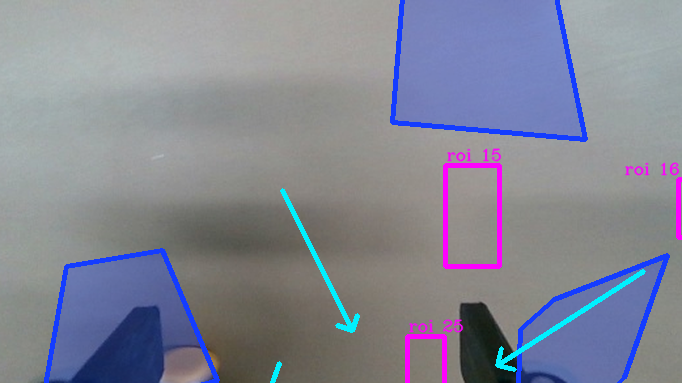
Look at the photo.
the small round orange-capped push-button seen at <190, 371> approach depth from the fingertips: 0.151 meters
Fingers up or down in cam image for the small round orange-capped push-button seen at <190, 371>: down
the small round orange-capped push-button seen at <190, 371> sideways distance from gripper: left by 0.088 meters
